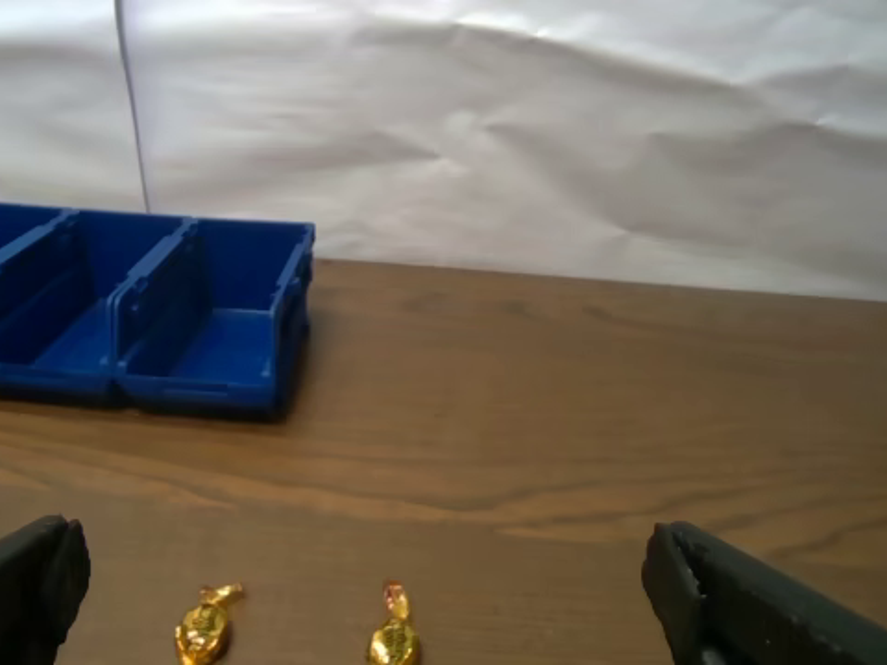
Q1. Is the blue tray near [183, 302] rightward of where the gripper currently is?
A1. No

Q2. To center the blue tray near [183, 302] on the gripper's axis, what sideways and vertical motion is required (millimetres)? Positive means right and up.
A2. -143, -111

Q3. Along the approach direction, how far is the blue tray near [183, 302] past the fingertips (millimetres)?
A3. 324

